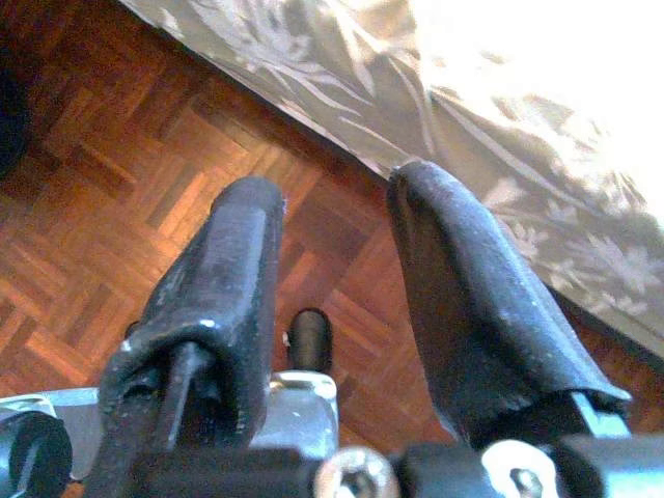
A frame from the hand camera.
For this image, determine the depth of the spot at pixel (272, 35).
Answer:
0.355 metres
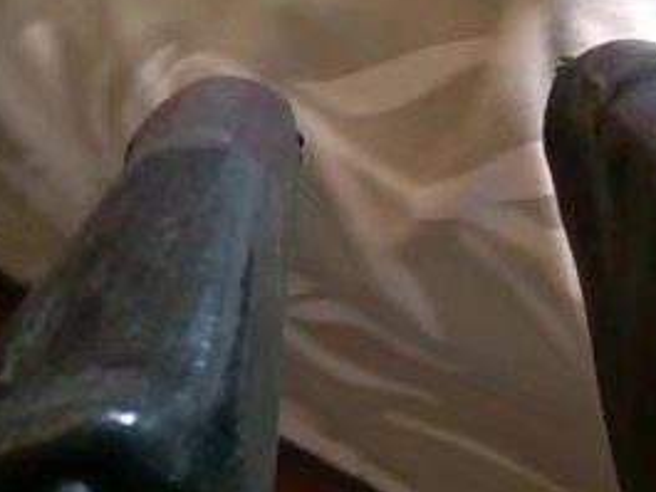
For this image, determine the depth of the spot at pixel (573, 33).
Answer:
0.229 metres
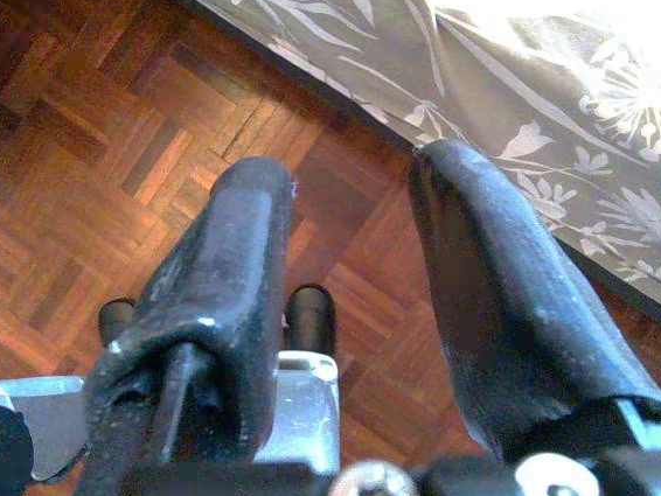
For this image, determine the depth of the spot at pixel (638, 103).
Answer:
0.272 metres
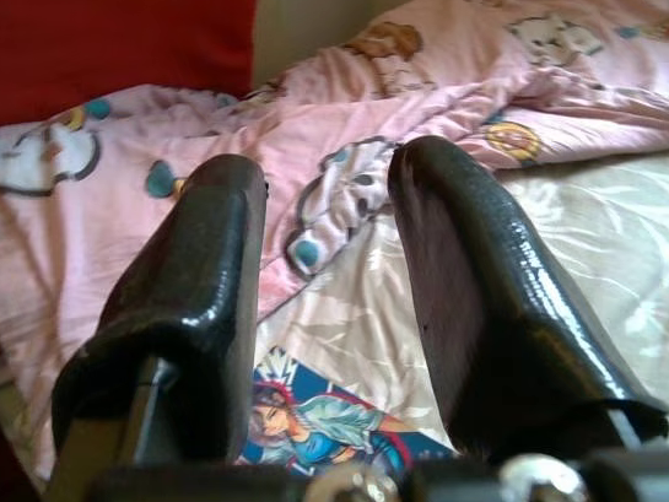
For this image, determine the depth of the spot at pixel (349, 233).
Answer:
0.551 metres
